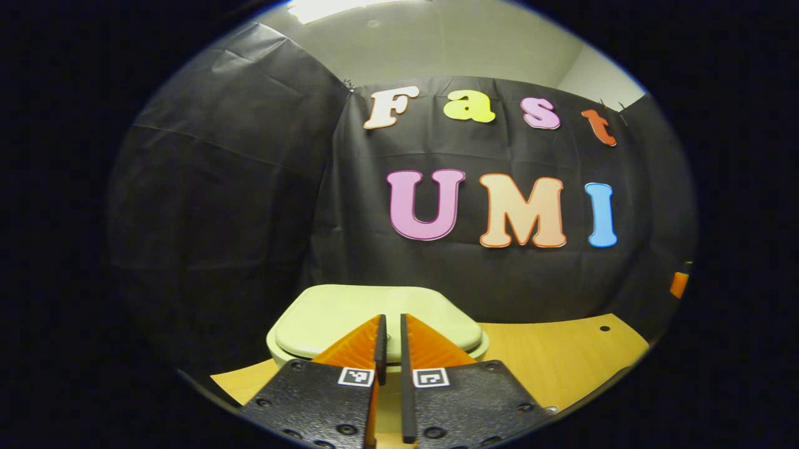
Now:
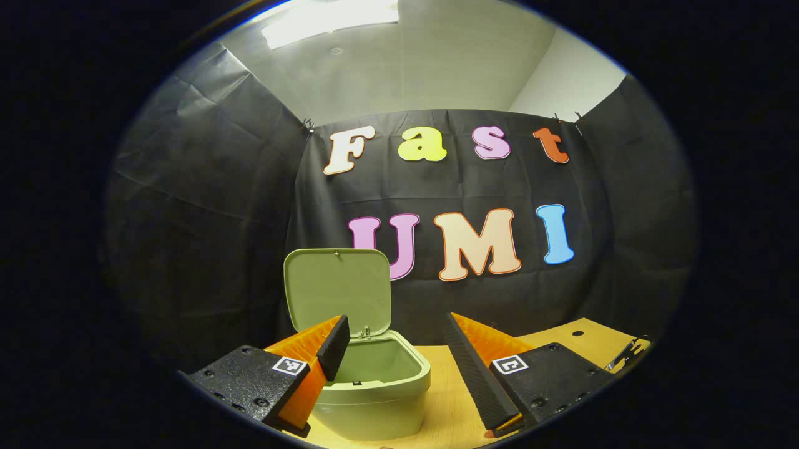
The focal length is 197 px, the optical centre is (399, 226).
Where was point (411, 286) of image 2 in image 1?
[448, 249]
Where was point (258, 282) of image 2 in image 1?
[283, 234]
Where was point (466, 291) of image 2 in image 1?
[507, 262]
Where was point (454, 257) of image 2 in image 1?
[498, 221]
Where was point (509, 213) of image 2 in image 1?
[558, 184]
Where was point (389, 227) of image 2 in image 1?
[431, 182]
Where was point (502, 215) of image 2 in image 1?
[551, 184]
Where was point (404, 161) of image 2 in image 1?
[450, 120]
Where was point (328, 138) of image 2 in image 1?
[369, 97]
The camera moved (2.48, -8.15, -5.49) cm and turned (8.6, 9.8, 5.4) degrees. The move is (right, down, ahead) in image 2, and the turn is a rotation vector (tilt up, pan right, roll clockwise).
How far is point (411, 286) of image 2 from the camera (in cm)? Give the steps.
Match in image 1: (448, 249)
Lens distortion: too large to triangulate
Depth: about 74.4 cm
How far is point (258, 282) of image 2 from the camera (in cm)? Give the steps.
Match in image 1: (283, 234)
Lens distortion: too large to triangulate
Depth: about 62.0 cm
